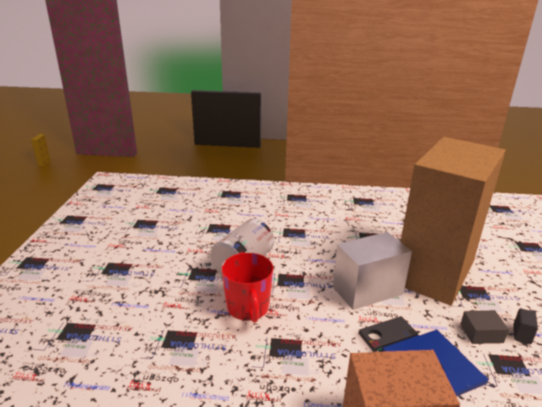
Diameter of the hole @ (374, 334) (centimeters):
2.1
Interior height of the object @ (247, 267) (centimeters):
7.7
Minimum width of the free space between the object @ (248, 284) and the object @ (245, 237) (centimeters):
1.8
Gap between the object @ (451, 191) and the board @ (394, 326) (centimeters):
8.2
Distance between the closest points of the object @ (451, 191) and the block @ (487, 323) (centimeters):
4.2
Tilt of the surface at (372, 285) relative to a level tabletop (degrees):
90
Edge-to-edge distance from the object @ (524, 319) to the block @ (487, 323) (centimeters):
1.8
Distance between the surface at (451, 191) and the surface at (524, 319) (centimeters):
22.3
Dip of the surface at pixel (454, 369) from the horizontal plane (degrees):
0
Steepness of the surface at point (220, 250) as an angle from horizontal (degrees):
89
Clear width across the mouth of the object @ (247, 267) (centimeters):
8.1
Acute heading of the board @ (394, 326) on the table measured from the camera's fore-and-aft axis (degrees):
66
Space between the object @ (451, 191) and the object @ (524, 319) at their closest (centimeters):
9.3
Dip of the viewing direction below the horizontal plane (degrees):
28
